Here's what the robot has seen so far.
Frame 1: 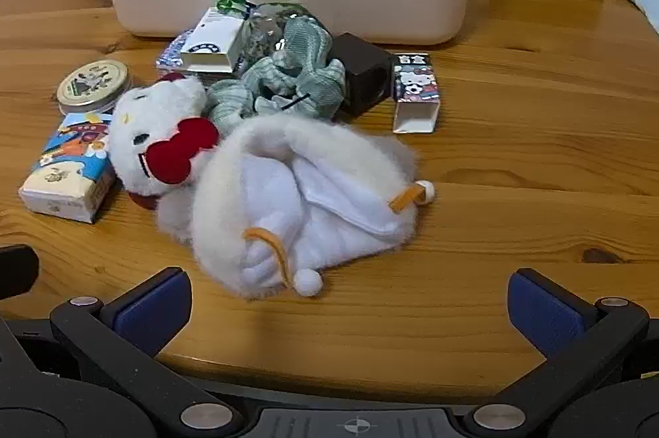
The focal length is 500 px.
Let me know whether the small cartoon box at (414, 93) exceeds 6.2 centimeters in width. nope
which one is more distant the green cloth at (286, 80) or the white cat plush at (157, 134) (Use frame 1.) green cloth
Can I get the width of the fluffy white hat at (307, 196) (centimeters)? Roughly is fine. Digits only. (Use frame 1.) 9
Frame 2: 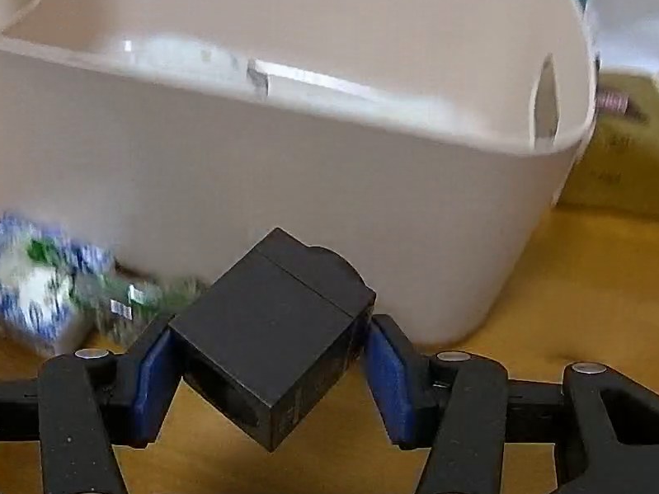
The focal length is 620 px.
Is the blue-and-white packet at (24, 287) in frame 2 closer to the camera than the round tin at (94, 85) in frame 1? yep
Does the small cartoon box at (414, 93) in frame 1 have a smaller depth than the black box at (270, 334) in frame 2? nope
